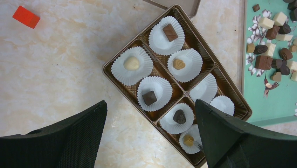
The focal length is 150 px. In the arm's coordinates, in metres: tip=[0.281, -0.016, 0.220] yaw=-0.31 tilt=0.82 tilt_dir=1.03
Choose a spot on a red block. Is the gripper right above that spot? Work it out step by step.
Red block: pixel (26, 16)
Where the gripper would land: (130, 86)
Error right in the image ~ -0.185 m
Error up in the image ~ 0.130 m
Image right, in the arm's axes = (cos(yaw), sin(yaw)) = (cos(-0.31), sin(-0.31)) = (0.952, -0.305)
Image up, in the arm's axes = (-sin(yaw), cos(yaw)) = (0.305, 0.952)
Move = error right * image right + error up * image up = -0.185 * (0.952, -0.305) + 0.130 * (0.305, 0.952) = (-0.136, 0.180) m
New position = tip + move = (0.281, -0.016) + (-0.136, 0.180) = (0.145, 0.164) m
Length of the move = sqrt((-0.136)**2 + 0.180**2) = 0.226 m
Lined up (within 0.02 m)? 0.226 >= 0.02, so no
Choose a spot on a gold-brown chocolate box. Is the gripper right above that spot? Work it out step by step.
Gold-brown chocolate box: pixel (159, 70)
Where the gripper would land: (130, 86)
Error right in the image ~ 0.062 m
Error up in the image ~ 0.036 m
Image right, in the arm's axes = (cos(yaw), sin(yaw)) = (cos(-0.31), sin(-0.31)) = (0.952, -0.305)
Image up, in the arm's axes = (-sin(yaw), cos(yaw)) = (0.305, 0.952)
Move = error right * image right + error up * image up = 0.062 * (0.952, -0.305) + 0.036 * (0.305, 0.952) = (0.070, 0.015) m
New position = tip + move = (0.281, -0.016) + (0.070, 0.015) = (0.351, -0.001) m
Length of the move = sqrt(0.070**2 + 0.015**2) = 0.072 m
Lined up (within 0.02 m)? 0.072 >= 0.02, so no
